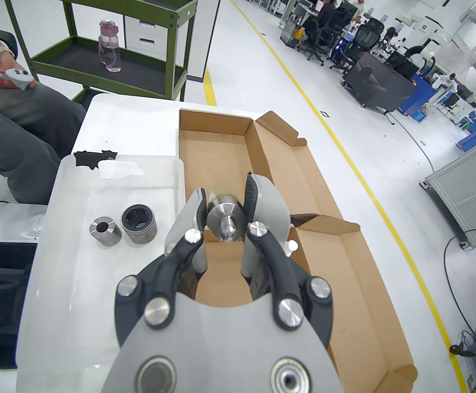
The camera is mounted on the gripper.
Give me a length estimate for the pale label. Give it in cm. 8 cm
